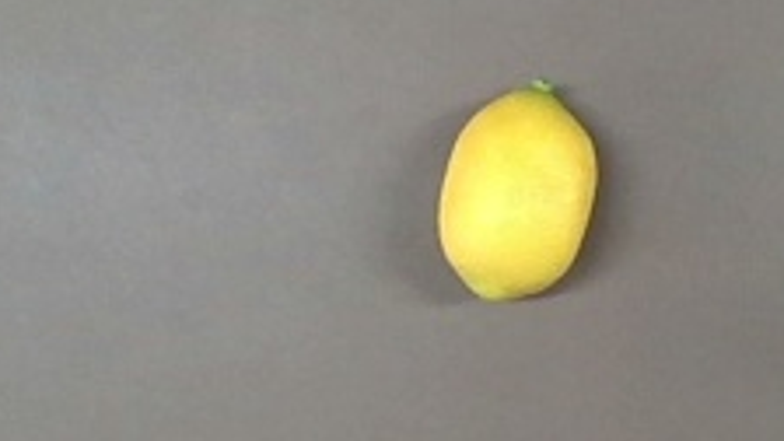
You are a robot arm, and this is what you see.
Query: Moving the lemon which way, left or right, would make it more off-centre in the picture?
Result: right
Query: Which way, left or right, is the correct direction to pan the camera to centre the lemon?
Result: right
